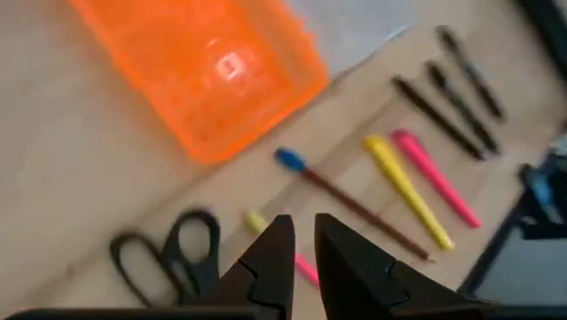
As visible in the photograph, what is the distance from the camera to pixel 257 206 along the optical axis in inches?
11.09

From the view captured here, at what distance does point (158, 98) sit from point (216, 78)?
48 mm

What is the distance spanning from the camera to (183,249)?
250 mm

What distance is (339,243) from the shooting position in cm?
8.3

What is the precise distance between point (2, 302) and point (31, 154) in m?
0.086

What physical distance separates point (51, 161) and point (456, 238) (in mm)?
364

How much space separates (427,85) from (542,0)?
0.277 meters

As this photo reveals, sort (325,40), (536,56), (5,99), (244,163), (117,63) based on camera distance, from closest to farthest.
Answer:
1. (5,99)
2. (117,63)
3. (244,163)
4. (325,40)
5. (536,56)

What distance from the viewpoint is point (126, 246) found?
0.233 metres

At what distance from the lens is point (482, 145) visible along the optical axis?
1.398ft

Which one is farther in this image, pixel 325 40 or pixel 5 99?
pixel 325 40

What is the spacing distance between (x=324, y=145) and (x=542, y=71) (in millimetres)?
396

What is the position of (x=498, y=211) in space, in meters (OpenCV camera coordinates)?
(0.240, 0.057, 0.420)

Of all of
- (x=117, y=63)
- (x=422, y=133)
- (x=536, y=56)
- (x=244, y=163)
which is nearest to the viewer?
(x=117, y=63)

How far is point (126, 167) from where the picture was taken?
0.792 ft

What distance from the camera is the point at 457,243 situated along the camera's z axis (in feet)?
1.242

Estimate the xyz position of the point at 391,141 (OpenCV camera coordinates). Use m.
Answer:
(0.103, -0.018, 0.359)

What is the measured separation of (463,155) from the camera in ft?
1.335

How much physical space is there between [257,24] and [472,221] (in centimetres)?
29.3

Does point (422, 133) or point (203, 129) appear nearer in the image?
point (203, 129)

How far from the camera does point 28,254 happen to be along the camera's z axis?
0.207 metres

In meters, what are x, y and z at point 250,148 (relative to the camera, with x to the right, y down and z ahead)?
(-0.026, -0.009, 0.288)

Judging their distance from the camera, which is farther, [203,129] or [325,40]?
[325,40]
